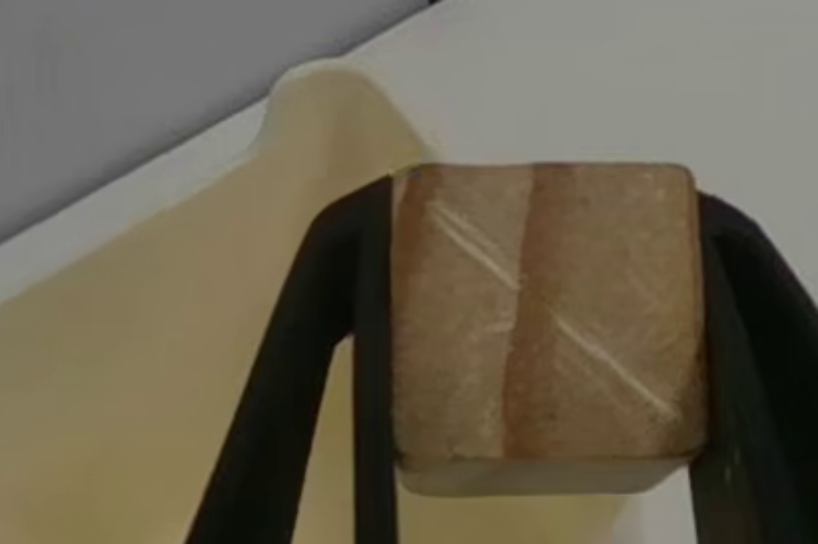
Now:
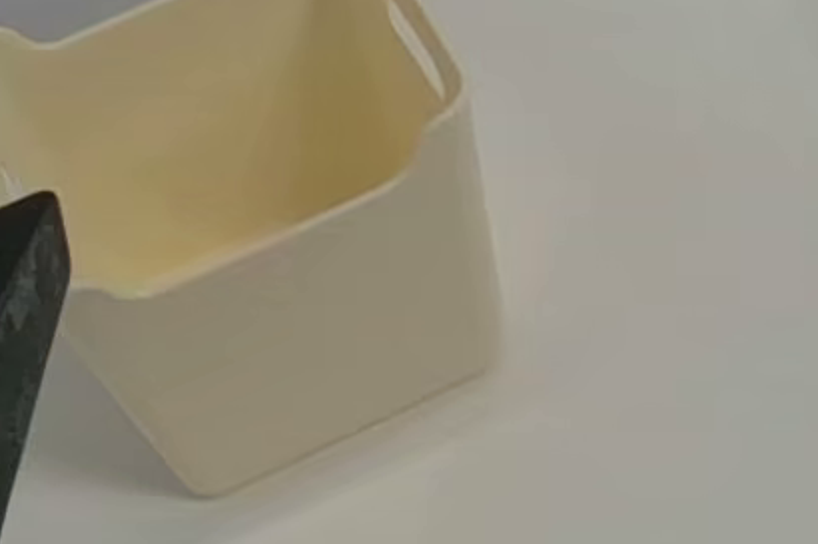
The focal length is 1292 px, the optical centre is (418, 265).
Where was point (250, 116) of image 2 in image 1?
[234, 360]
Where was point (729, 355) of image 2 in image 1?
out of view
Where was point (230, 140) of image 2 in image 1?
[207, 394]
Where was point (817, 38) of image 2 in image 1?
out of view
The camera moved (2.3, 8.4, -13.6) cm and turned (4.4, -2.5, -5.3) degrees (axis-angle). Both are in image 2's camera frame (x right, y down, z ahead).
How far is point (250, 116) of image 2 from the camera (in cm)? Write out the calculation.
In image 1: (234, 360)
Lens distortion: small
Corrected for the turn = (234, 360) rotated by (-4.4, 2.5, 5.3) degrees = (277, 445)
Parallax in y = 445 - 116 = 329 px
Pixels from centre = 445 - 265 = 180 px
Depth = (focal length * move down - pixels from centre * move ahead) / parallax = (1292 * 8.4 - 180 * (-13.6)) / 329 = (10852.8 - (-2448)) / 329 = 13300.8 / 329 = 40.4 cm
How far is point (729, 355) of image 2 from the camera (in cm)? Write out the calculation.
In image 1: out of view, so can't triangulate
Estimated depth ~ 39.7 cm
